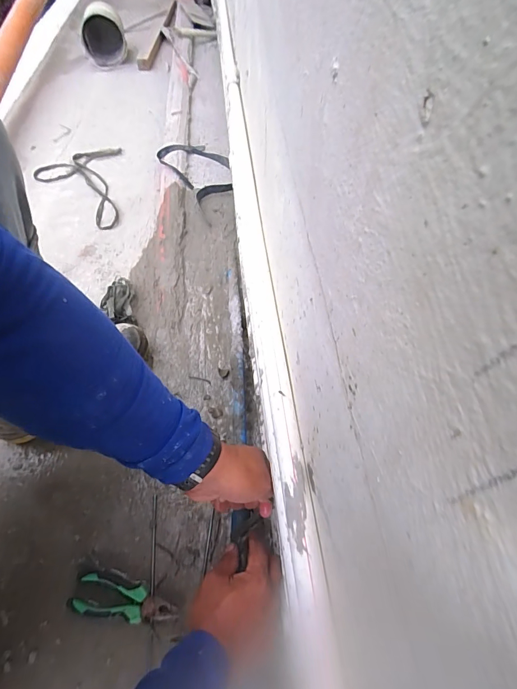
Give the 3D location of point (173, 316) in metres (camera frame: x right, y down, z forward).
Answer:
(-0.183, -0.061, 0.742)

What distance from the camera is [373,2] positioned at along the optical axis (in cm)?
10.8

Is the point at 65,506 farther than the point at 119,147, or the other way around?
the point at 119,147

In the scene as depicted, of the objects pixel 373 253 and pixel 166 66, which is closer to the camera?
pixel 373 253

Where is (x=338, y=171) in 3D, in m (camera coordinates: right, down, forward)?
(0.038, -0.082, 0.163)

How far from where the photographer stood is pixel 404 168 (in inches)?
3.93

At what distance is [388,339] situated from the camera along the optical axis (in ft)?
0.412

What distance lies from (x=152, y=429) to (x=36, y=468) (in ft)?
1.316

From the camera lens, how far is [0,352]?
8.93 inches

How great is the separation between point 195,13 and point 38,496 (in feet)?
6.723

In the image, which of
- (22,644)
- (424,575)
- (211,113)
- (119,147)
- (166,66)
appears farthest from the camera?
(166,66)

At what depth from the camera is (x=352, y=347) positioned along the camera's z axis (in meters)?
0.175

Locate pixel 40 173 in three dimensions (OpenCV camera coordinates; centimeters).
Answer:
(-63.9, -50.1, 100.6)

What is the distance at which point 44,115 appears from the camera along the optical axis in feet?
3.852

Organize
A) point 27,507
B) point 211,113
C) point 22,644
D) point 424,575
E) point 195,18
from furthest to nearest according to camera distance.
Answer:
point 195,18 > point 211,113 > point 27,507 > point 22,644 > point 424,575

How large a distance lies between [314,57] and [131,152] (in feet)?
3.597

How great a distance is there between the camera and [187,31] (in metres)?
1.454

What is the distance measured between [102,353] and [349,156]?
222 millimetres

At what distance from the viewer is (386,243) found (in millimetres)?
119

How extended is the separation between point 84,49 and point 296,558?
1.861m

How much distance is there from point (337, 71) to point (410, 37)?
7.1 centimetres

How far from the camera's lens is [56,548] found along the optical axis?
1.710 ft

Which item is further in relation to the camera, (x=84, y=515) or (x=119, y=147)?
(x=119, y=147)
